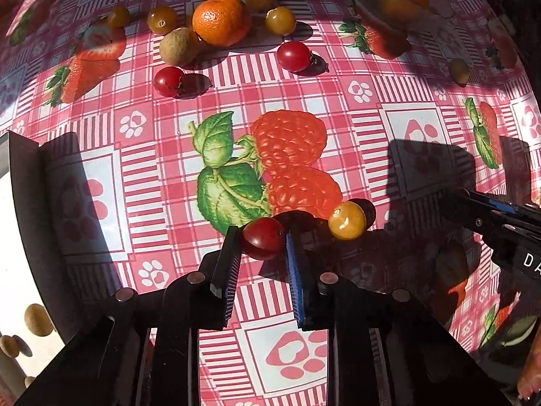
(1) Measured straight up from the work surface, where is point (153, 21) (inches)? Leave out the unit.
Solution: 0.6
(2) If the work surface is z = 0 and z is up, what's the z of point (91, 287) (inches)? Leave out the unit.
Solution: 0.0
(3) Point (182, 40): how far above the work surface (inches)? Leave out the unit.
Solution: 0.9
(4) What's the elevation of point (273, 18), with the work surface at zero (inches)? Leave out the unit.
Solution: 0.7
